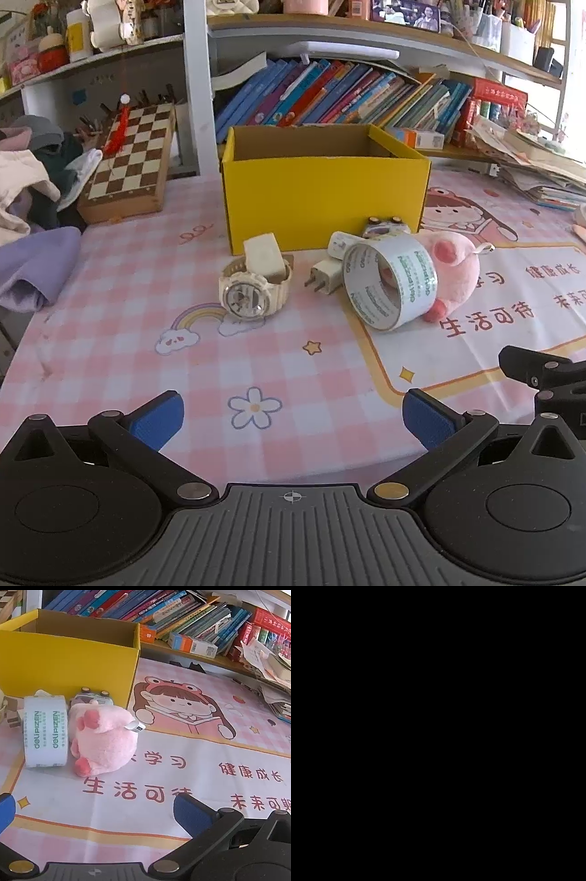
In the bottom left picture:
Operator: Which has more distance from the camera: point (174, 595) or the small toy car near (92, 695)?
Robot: point (174, 595)
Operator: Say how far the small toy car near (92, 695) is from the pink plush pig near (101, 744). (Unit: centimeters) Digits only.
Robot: 12.2
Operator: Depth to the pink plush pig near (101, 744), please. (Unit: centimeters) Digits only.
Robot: 26.4
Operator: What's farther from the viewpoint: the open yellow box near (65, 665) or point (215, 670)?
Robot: point (215, 670)
